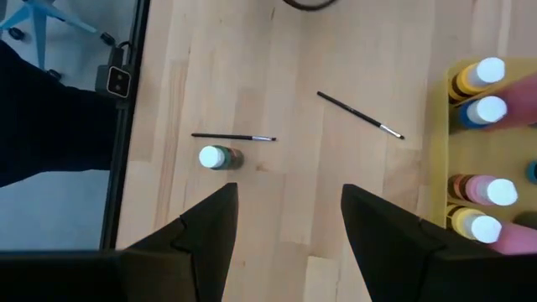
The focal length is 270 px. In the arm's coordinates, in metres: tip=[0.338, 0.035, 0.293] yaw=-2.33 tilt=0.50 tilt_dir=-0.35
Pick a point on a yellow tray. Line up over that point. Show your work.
Yellow tray: pixel (495, 153)
Spot straight below the gripper: (319, 181)
Offset right in the image ≈ 0.234 m
Offset up in the image ≈ 0.037 m
Image right, in the arm's axes = (cos(yaw), sin(yaw)) = (cos(-2.33), sin(-2.33)) = (-0.688, -0.725)
Image up, in the arm's axes = (-sin(yaw), cos(yaw)) = (0.725, -0.688)
Move = offset right × image right + offset up × image up = 0.234 × (-0.688, -0.725) + 0.037 × (0.725, -0.688) = (-0.134, -0.195) m
Target = tip + move = (0.338, 0.035) + (-0.134, -0.195) = (0.204, -0.160) m
Length of the move = √((-0.134)² + (-0.195)²) = 0.237 m
Lined up before the move (within 0.02 m)? 0.237 ≥ 0.02, so no
